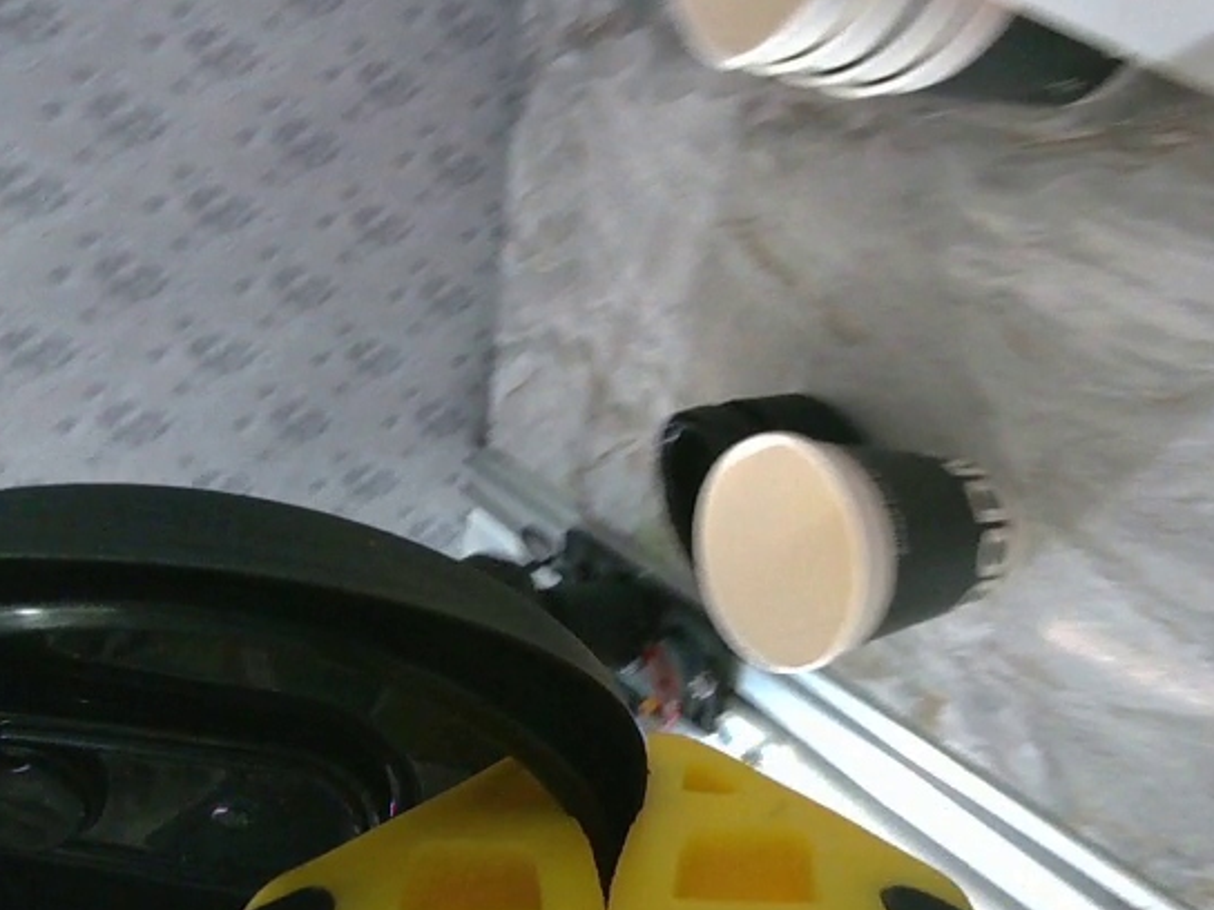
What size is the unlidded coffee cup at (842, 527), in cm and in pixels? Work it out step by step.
Actual size: about 11.9 cm
Edges: (701, 588), (978, 469)
Size in the image = sqrt((978 - 701)^2 + (588 - 469)^2) = 301 px
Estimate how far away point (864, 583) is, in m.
0.287
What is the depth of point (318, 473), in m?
0.785
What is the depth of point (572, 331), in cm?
66.7
